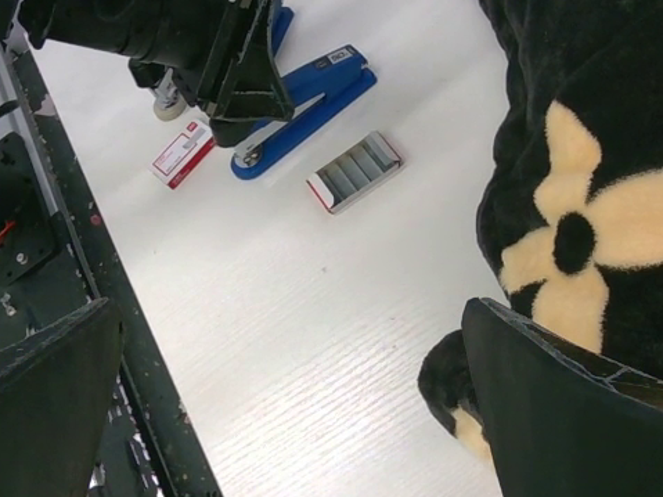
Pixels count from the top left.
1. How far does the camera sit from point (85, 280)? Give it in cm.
~54.9cm
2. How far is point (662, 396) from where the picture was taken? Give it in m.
~0.089m
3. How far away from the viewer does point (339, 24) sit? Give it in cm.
~58.1cm
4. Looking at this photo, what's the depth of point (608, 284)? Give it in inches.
~10.0in
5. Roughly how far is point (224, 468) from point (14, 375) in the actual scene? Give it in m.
~0.369m
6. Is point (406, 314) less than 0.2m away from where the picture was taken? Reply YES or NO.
NO
